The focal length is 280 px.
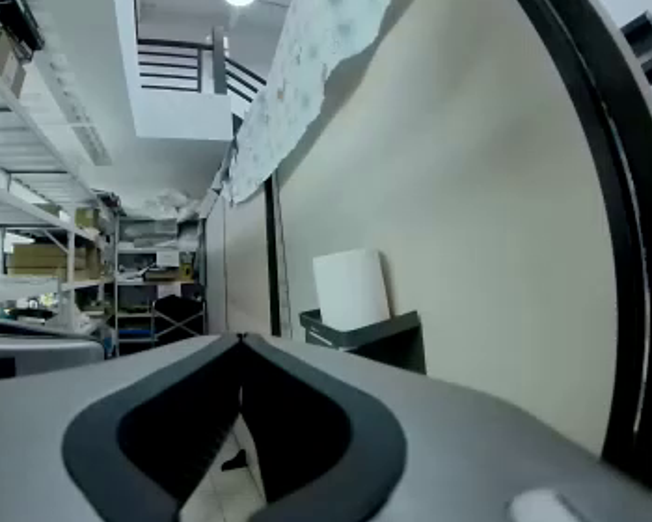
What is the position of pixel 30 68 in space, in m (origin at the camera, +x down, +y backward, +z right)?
(-1.521, -1.132, -2.385)

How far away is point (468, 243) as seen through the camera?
0.279 m

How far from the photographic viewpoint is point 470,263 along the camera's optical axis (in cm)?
28.1

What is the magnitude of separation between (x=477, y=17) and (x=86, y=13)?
181.3 centimetres

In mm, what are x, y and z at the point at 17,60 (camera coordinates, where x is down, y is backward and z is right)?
(-807, -527, -1275)

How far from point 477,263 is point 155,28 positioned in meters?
5.085

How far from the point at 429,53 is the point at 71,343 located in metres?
0.415

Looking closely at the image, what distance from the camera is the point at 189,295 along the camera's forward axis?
3334 mm

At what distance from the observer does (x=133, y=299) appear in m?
3.098

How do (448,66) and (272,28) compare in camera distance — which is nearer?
(448,66)

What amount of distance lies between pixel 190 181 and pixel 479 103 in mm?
3729

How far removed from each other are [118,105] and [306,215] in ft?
7.373

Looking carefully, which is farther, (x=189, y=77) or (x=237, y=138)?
(x=189, y=77)

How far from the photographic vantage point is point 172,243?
3.196 metres

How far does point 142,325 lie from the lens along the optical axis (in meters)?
3.137

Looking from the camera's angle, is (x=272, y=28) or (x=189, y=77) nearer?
(x=189, y=77)

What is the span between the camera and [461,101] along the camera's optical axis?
0.248m

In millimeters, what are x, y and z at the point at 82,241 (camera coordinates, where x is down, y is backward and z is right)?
(-78, -1872, -2078)

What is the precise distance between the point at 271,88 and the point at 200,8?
167.27 inches

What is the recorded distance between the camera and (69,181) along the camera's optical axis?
60.58 inches

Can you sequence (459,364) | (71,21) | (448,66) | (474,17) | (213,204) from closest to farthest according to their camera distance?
(474,17) < (448,66) < (459,364) < (71,21) < (213,204)

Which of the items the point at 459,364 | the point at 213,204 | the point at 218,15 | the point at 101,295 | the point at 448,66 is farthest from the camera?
the point at 218,15

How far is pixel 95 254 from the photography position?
2.172 metres
